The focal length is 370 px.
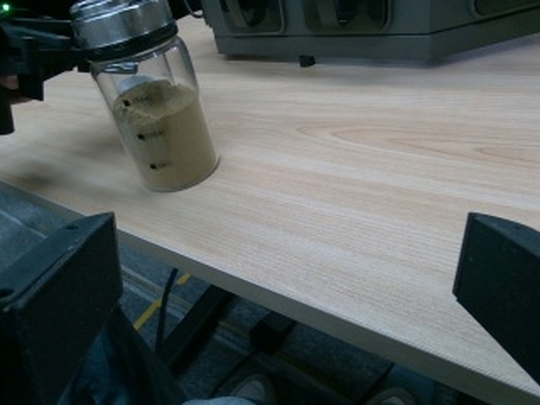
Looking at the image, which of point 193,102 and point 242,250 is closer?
point 242,250

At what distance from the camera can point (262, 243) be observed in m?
0.16

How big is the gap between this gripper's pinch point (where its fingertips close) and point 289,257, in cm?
4.2

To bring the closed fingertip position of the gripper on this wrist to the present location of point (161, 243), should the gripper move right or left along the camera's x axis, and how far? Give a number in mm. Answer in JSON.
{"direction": "left", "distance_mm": 56}

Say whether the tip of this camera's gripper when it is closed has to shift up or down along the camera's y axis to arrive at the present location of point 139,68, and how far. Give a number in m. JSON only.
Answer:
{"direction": "up", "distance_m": 0.070}

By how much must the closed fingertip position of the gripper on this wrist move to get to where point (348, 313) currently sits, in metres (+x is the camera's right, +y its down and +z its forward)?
(0.023, 0.031, 0.013)

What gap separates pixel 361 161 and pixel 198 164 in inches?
3.51

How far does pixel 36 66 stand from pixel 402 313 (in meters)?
0.21

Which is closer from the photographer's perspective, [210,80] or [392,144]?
[392,144]

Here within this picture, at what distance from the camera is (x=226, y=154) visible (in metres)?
0.23

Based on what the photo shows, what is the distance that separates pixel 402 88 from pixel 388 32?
4.4cm

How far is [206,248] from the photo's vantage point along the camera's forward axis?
0.17 meters

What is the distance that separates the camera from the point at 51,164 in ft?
0.91

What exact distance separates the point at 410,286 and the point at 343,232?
37 mm

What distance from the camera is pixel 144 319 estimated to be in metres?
0.82

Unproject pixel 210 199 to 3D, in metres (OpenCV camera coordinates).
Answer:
(-0.032, -0.001, 0.195)

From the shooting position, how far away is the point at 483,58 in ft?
0.91

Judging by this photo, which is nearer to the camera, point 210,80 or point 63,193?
point 63,193

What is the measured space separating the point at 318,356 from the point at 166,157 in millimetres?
573

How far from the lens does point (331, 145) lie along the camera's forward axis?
0.706ft

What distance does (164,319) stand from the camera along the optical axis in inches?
31.41

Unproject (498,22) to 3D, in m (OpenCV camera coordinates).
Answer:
(0.157, -0.124, 0.257)

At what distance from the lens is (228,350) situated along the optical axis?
27.60 inches

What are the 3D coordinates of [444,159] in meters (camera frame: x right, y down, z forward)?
(0.086, -0.021, 0.184)

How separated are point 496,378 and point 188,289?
806mm

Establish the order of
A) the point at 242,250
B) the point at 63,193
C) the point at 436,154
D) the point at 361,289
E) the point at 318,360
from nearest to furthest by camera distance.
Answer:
the point at 361,289 < the point at 242,250 < the point at 436,154 < the point at 63,193 < the point at 318,360

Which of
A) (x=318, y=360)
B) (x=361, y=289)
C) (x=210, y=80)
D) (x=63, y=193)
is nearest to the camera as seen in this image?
(x=361, y=289)
